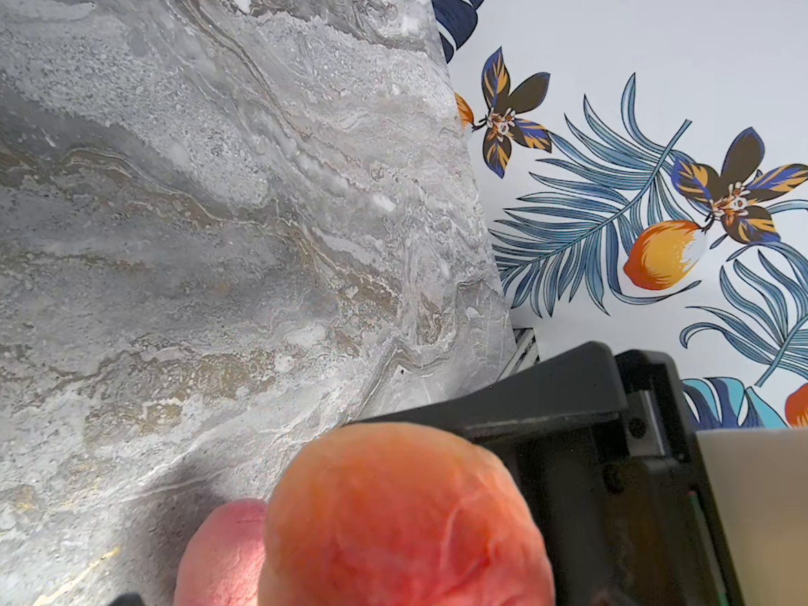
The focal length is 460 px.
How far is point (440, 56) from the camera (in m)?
0.522
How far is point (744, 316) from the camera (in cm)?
53.1
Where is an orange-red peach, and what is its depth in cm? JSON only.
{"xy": [402, 596], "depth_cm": 8.6}
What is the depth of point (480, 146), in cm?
62.3
